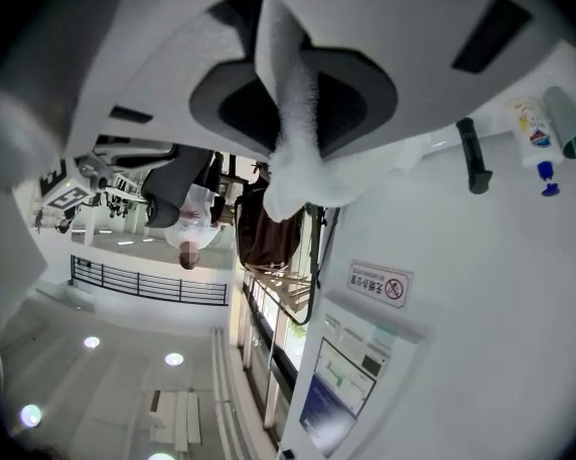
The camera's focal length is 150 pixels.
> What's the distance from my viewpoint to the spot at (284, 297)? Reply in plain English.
About 0.833 metres from the camera.
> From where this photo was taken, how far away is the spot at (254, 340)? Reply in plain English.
The depth is 2.358 metres.
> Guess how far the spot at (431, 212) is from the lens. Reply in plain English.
The camera is 0.333 metres from the spot at (431, 212).
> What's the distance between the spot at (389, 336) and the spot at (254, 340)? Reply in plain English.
It comes to 2.802 metres.
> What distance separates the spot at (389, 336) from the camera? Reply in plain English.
I'd estimate 0.330 metres.
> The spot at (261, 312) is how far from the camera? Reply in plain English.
I'd say 2.476 metres.
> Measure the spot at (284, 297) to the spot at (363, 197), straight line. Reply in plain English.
About 0.680 metres apart.
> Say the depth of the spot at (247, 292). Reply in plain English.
Roughly 3.757 metres from the viewpoint.
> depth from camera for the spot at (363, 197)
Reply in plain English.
Approximately 0.590 metres.
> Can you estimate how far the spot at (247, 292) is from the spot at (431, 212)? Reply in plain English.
Looks like 4.091 metres.
